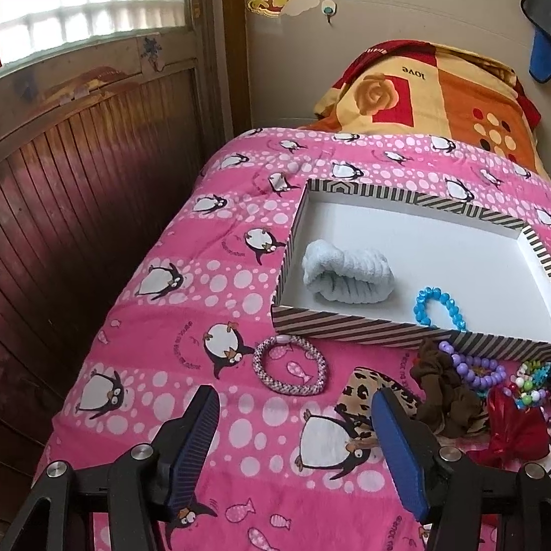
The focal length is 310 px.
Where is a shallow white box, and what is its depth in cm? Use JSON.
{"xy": [485, 258], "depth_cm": 33.2}
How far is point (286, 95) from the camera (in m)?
0.701
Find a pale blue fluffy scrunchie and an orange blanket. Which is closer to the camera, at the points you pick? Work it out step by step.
Pale blue fluffy scrunchie: pixel (343, 276), depth: about 26.8 cm
Orange blanket: pixel (402, 86), depth: about 50.6 cm
Depths: 26.8 < 50.6
Closer: pale blue fluffy scrunchie
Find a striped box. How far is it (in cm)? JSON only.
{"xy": [296, 321], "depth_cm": 24.3}
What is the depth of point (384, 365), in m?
0.244
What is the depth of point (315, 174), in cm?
44.7
